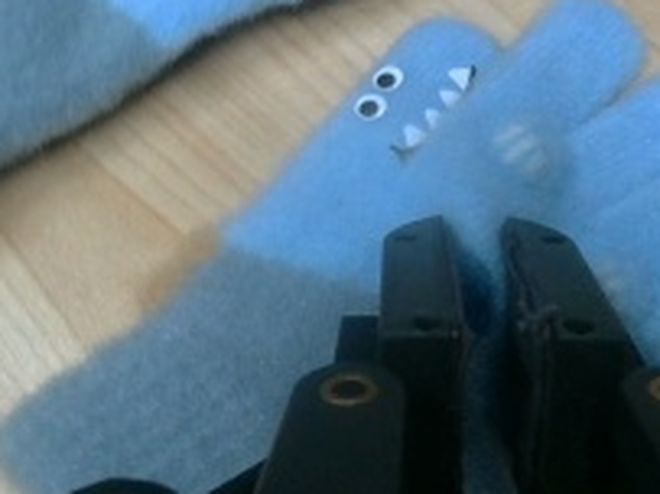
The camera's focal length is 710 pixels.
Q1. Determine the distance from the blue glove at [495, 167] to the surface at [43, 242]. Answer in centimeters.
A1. About 7.9 centimeters, straight-line.

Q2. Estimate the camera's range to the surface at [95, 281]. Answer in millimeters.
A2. I'd say 125 millimeters.

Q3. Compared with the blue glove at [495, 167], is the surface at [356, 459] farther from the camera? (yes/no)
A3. No

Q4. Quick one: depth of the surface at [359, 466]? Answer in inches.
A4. Estimated at 2.4 inches.

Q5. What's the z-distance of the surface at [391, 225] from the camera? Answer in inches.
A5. That's 4.0 inches.

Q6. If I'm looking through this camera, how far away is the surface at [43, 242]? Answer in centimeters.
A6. About 12.9 centimeters from the camera.

